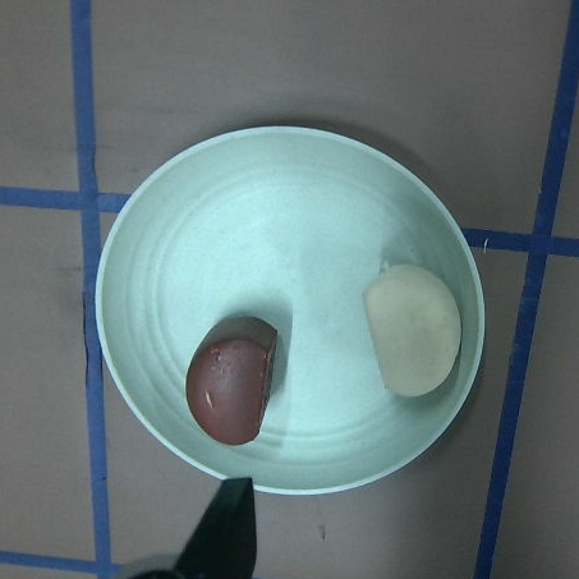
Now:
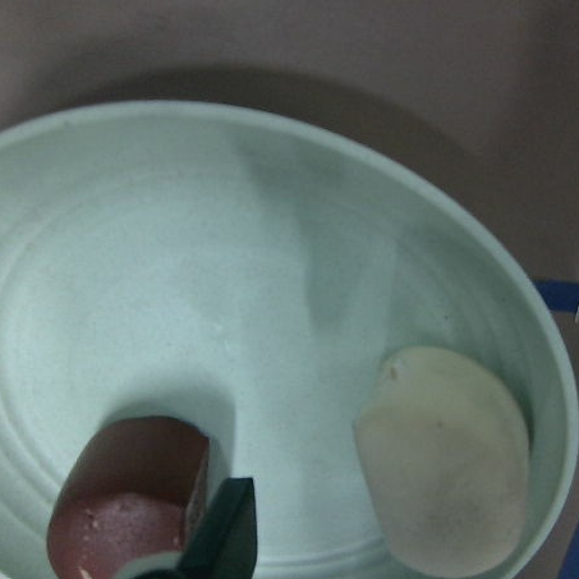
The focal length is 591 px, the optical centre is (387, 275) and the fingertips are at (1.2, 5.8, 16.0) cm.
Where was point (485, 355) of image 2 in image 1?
[433, 269]
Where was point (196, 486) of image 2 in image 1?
[270, 352]
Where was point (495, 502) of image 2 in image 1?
[437, 329]
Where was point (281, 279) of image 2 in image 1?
[323, 230]
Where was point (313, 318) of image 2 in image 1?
[340, 253]
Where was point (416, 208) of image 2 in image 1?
[392, 182]
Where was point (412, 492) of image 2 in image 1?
[394, 328]
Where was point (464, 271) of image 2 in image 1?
[419, 218]
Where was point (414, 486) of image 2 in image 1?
[395, 324]
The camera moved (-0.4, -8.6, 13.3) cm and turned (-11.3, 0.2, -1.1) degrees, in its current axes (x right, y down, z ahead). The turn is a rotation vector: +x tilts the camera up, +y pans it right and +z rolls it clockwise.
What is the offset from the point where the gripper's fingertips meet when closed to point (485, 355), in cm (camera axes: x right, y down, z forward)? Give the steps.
In image 1: (433, 269)
Lens distortion: small
Corrected for the turn = (433, 269) rotated by (11.3, -0.2, 1.1) degrees = (433, 152)
Disparity in y = 152 - 355 = -203 px
Pixels from centre = 152 - 275 = -123 px
Depth = (focal length * move down - pixels from centre * move ahead) / disparity = (591 * (-8.6) - (-123) * 13.3) / (-203) = (-5082.6 - (-1635.9)) / (-203) = -3446.7 / (-203) = 17.0 cm
Right of the camera = (x - centre x) * depth / focal length = (485 - 387) * 17.0 / 591 = 2.8 cm
Down from the camera = (y - centre y) * depth / focal length = (355 - 275) * 17.0 / 591 = 2.3 cm
Offset = (right, down, depth) - fingertips = (2.8, 2.3, 17.0) - (1.2, 5.8, 16.0) = (1.6, -3.5, 1.0) cm
Would closing now pinch that exact spot? no
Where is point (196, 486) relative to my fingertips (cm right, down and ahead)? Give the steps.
In image 1: (270, 352)
Lens distortion: small
Corrected for the turn = (270, 352) rotated by (11.3, -0.2, 1.1) degrees = (268, 233)
Disparity in y = 233 - 486 = -253 px
Pixels from centre = 233 - 275 = -42 px
Depth = (focal length * move down - pixels from centre * move ahead) / disparity = (591 * (-8.6) - (-42) * 13.3) / (-253) = (-5082.6 - (-558.6)) / (-253) = -4524 / (-253) = 17.9 cm
Right of the camera = (x - centre x) * depth / focal length = (196 - 387) * 17.9 / 591 = -5.8 cm
Down from the camera = (y - centre y) * depth / focal length = (486 - 275) * 17.9 / 591 = 6.4 cm
Offset = (right, down, depth) - fingertips = (-5.8, 6.4, 17.9) - (1.2, 5.8, 16.0) = (-7.0, 0.6, 1.9) cm
Would closing now pinch that exact spot? no
